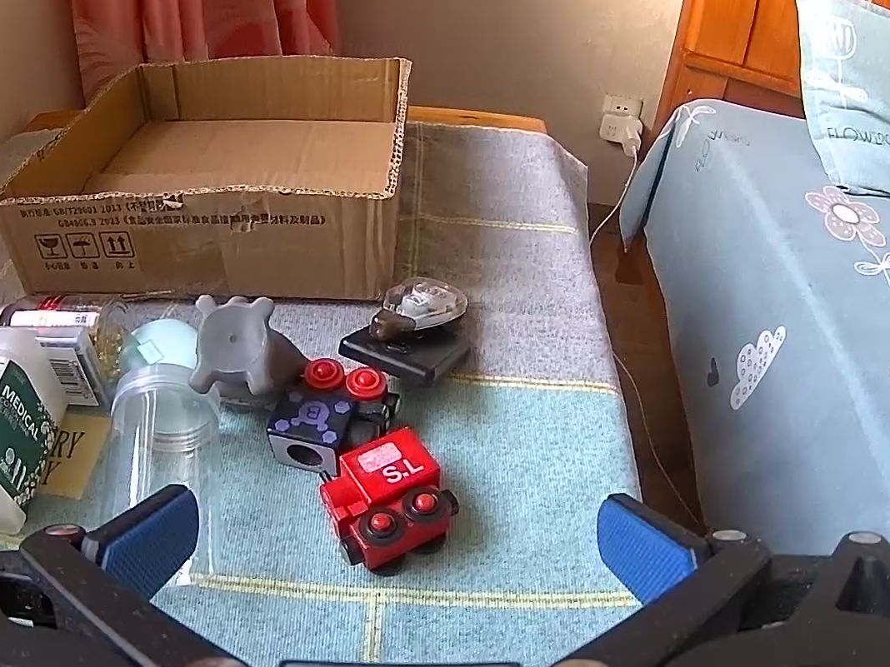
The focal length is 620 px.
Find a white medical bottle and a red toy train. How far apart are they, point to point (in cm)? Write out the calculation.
White medical bottle: at (2, 410), depth: about 23.6 cm
Red toy train: at (386, 503), depth: about 25.0 cm
Offset in the image plane: about 17.6 cm
Depth offset = 25.0 - 23.6 = 1.4 cm
Distance = sqrt(offset in the image plane^2 + depth offset^2) = sqrt(17.6^2 + 1.4^2) = 17.7 cm
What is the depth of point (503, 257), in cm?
41.0
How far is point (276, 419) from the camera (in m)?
0.275
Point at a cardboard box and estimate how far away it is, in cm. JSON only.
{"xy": [242, 195], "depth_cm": 31.1}
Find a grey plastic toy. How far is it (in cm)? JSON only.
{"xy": [247, 356], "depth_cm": 26.0}
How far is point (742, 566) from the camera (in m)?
0.075
